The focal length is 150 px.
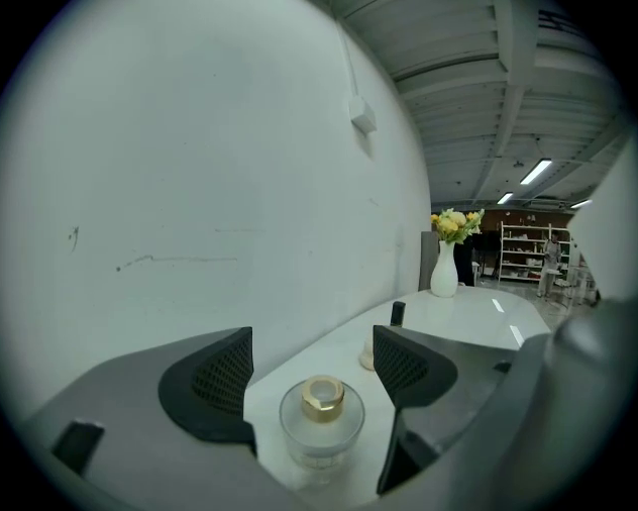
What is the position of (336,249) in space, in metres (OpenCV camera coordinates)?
(0.038, -0.012, 0.327)

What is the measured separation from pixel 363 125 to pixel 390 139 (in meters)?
0.338

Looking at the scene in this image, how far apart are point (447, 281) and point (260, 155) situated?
659mm

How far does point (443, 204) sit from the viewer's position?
169.20 inches

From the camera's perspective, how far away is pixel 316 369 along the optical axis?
0.216 meters

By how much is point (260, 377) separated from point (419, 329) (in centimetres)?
35.1

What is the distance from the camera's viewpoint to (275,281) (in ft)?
0.738

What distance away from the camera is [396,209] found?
0.609 metres

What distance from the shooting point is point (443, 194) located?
147.90 inches

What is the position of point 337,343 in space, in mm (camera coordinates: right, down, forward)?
(38, 178, 280)

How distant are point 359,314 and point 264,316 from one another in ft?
0.994

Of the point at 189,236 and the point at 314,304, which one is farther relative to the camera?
the point at 314,304

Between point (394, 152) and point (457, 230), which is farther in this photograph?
point (394, 152)

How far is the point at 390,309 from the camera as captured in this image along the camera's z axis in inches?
16.61

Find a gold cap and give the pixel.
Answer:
(322, 420)

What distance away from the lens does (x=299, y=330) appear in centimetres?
26.6

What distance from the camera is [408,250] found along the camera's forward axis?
0.801 metres

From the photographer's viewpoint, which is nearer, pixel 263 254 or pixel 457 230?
pixel 263 254
